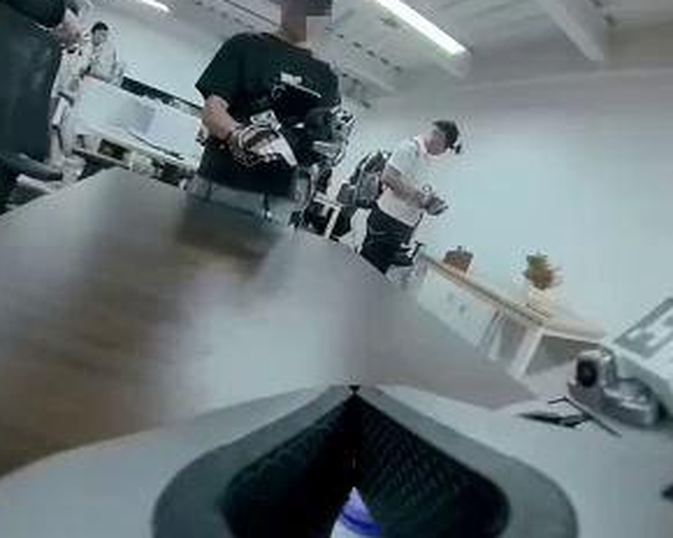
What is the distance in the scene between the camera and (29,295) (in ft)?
0.877

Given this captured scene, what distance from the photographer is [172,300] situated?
15.70 inches

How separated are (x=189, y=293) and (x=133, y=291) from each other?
75 millimetres

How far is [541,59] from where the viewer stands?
2548 mm

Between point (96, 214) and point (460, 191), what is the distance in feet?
10.978

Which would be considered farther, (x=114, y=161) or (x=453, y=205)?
(x=453, y=205)

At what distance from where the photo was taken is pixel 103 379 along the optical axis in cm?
23.9

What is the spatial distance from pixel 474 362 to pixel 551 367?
2.108 m

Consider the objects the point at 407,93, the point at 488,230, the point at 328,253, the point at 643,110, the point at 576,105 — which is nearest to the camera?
the point at 328,253

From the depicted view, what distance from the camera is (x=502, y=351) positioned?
106.96 inches

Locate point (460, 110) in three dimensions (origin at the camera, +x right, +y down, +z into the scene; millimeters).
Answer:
(1377, -1728, 3465)

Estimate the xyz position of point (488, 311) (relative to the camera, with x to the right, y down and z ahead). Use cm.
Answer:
(128.5, 39.0, 286.9)

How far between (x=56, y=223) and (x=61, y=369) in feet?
0.979

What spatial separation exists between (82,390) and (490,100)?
3.781 m

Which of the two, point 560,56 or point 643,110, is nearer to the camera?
point 643,110

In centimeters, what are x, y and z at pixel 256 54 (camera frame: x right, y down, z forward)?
(-26.3, -67.8, 97.5)

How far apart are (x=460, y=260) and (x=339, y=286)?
1.567m

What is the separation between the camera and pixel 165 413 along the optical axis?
243 millimetres

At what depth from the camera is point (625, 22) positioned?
1.774 metres

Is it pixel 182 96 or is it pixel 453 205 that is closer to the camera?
pixel 453 205

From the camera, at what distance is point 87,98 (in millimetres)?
1602

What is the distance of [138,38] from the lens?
4.176 meters

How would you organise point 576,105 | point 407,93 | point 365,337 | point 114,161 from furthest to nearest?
point 407,93 → point 576,105 → point 114,161 → point 365,337
